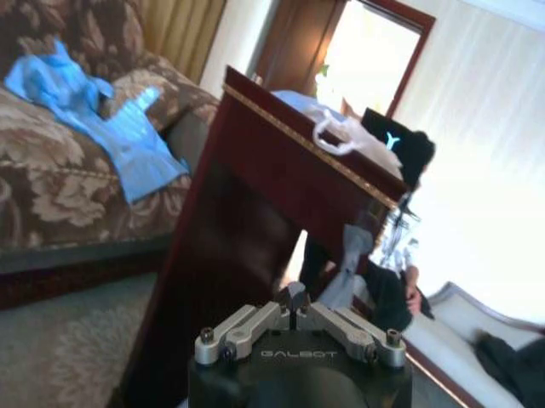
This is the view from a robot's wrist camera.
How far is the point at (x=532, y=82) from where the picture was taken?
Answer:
approx. 2.44 m
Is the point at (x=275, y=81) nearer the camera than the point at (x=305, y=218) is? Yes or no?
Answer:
no
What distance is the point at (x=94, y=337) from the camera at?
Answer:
approx. 0.95 m
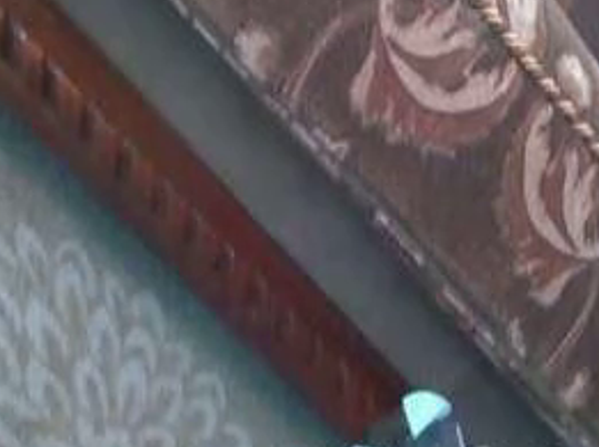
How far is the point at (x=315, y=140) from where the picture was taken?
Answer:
approx. 0.62 m
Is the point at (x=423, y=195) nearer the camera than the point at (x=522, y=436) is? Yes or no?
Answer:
yes
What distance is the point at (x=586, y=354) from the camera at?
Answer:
approx. 0.70 m
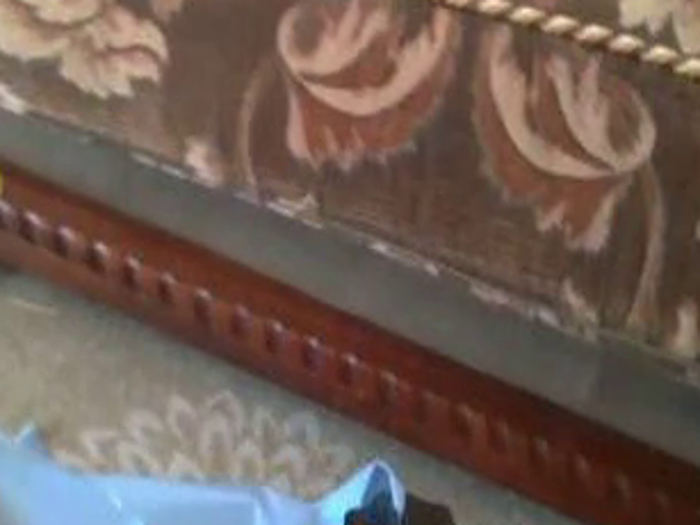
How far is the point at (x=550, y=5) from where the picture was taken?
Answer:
approx. 0.54 m
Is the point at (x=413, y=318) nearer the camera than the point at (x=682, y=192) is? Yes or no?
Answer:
no
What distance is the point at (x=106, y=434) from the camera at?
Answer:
approx. 0.79 m
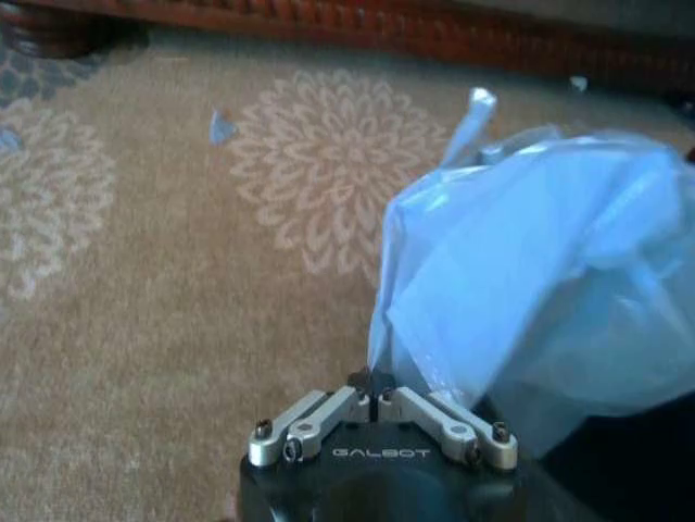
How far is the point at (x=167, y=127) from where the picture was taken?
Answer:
approx. 0.60 m
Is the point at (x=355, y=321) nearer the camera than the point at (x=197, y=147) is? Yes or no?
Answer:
yes
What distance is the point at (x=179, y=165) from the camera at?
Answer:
approx. 0.56 m
